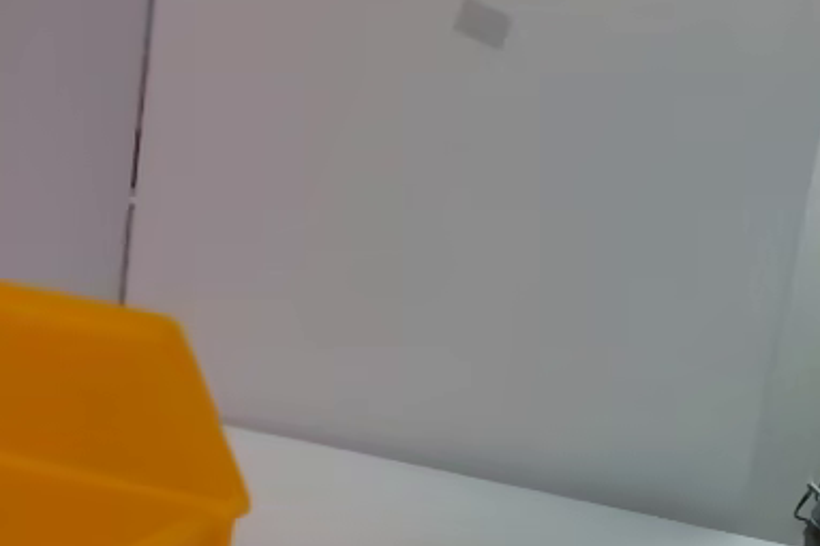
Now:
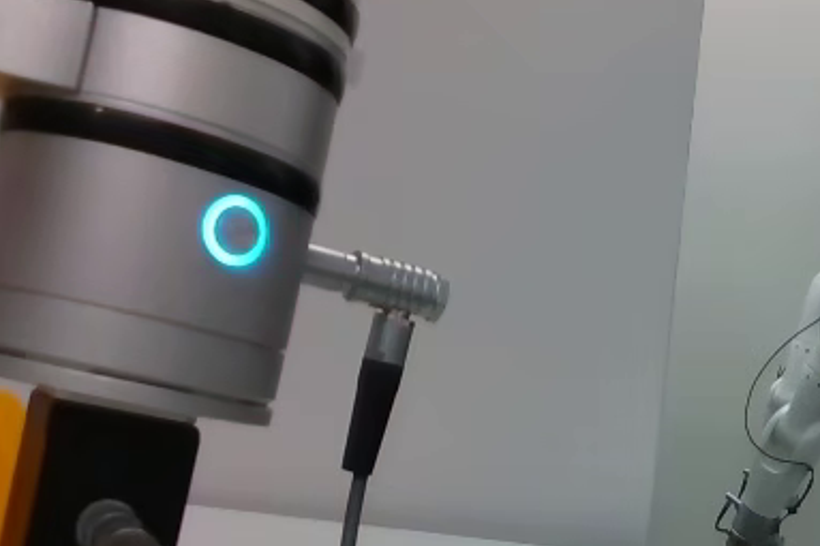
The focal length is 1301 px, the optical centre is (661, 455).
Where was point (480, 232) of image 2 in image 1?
[602, 200]
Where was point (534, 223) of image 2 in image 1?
[654, 196]
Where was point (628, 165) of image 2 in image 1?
[752, 146]
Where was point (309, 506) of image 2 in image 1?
[413, 452]
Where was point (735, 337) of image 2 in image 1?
out of view
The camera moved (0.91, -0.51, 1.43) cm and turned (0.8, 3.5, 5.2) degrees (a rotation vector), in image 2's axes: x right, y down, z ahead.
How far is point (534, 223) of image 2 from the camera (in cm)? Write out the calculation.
Same point in image 1: (654, 196)
Lens distortion: small
With the camera's turn undone = (654, 196) rotated by (-0.8, -3.5, -5.2) degrees = (552, 219)
Parallax in x = 552 - 534 = 18 px
Pixels from centre = 552 - 661 = -109 px
Depth = (focal length · move right - pixels from centre · move ahead) / parallax = (1301 · 0.91 - (-109) · 1.43) / 18 = (1183.91 - (-155.87)) / 18 = 1339.78 / 18 = 74.4 cm
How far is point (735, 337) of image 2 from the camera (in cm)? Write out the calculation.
Same point in image 1: out of view, so can't triangulate
Depth ≈ 269.7 cm
